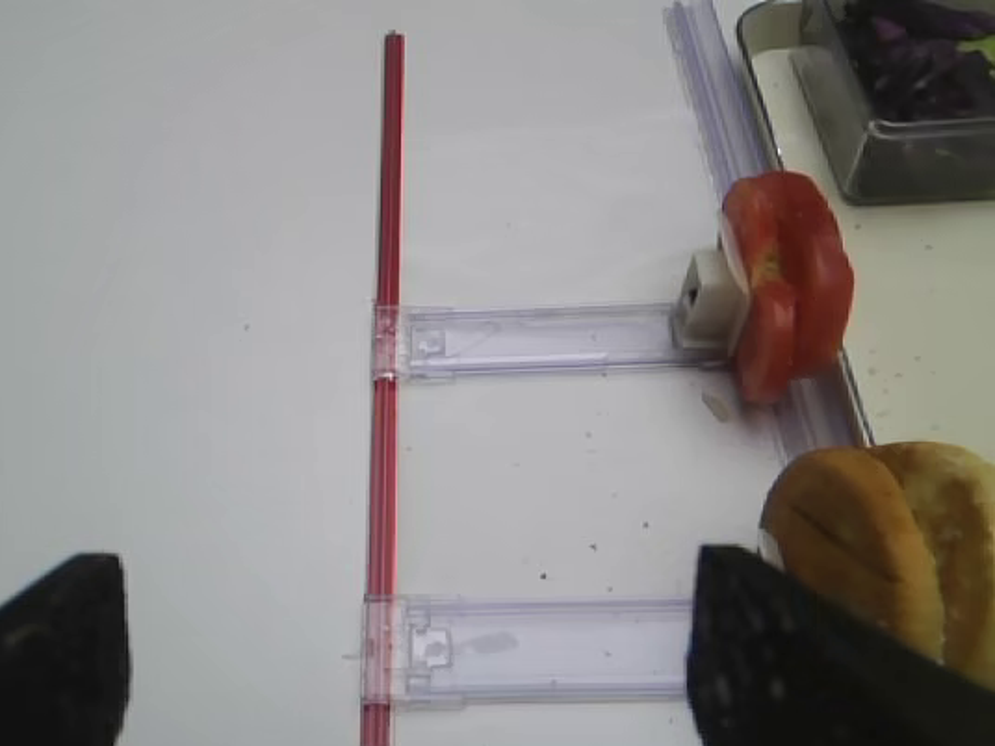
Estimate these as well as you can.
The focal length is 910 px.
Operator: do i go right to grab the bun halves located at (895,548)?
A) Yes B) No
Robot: A
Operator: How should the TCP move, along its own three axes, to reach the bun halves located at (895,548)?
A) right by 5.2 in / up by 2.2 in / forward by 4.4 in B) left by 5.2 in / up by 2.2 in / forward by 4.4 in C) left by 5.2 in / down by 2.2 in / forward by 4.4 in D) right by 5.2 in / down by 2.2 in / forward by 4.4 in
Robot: D
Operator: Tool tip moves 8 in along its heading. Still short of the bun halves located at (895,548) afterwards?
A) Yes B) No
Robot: B
